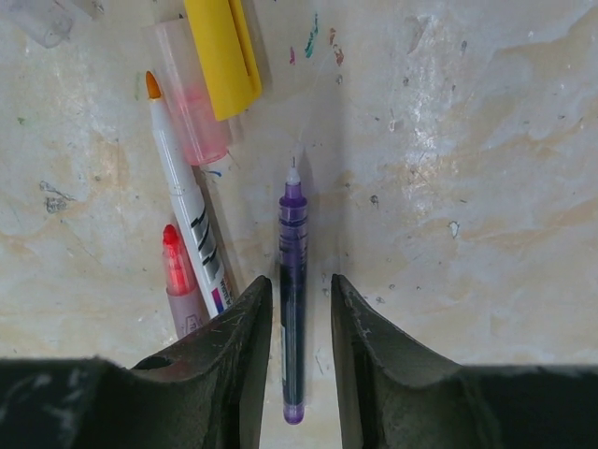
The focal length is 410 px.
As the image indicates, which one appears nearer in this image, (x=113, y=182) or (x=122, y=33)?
(x=122, y=33)

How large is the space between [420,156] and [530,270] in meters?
0.063

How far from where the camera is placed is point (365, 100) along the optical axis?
120 millimetres

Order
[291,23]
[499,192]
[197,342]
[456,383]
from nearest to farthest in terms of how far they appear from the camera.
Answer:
[456,383]
[197,342]
[291,23]
[499,192]

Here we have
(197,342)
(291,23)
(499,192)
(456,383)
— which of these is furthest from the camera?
(499,192)

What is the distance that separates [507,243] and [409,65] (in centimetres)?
7.2

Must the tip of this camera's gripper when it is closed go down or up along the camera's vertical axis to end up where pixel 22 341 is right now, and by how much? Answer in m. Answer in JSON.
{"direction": "down", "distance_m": 0.029}

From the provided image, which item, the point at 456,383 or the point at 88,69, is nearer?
the point at 456,383

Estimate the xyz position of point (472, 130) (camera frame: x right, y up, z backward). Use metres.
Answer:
(0.053, 0.029, -0.122)

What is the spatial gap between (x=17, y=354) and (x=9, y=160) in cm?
9.3

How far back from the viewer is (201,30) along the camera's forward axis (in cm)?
10.6

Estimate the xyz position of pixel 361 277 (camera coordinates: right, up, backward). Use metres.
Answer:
(0.023, -0.020, -0.150)

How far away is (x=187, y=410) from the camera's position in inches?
1.91

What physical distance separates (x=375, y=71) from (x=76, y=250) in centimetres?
12.2

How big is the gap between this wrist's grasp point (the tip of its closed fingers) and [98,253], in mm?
76

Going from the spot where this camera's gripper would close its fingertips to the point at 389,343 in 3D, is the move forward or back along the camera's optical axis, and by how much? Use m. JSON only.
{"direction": "back", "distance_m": 0.064}

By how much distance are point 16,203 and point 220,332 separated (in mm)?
101

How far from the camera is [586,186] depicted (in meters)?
0.129

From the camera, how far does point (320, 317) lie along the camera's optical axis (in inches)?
6.32

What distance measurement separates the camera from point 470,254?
14.3 centimetres

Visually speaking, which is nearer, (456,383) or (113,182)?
(456,383)

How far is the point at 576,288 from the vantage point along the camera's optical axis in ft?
0.485

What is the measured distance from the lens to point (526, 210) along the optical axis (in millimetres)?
134

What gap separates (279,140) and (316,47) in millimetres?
29

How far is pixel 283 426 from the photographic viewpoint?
19.5 centimetres

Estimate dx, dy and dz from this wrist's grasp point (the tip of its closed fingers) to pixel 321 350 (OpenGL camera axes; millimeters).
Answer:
(9, -31, -20)

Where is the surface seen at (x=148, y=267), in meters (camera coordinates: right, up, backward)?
(-0.056, -0.016, -0.153)
